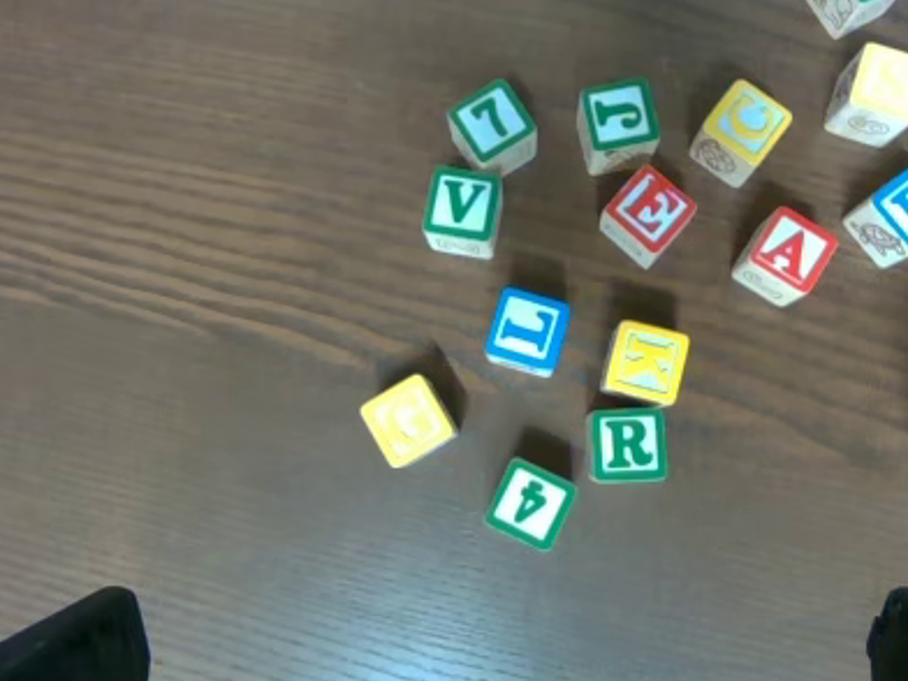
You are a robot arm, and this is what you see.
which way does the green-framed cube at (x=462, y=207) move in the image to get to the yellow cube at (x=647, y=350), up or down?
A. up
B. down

B

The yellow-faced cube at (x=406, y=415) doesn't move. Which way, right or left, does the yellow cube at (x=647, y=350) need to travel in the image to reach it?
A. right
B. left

B

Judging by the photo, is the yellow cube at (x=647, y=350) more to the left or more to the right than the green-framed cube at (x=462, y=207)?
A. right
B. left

A

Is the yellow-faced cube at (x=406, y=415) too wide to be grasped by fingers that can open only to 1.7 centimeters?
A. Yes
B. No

A

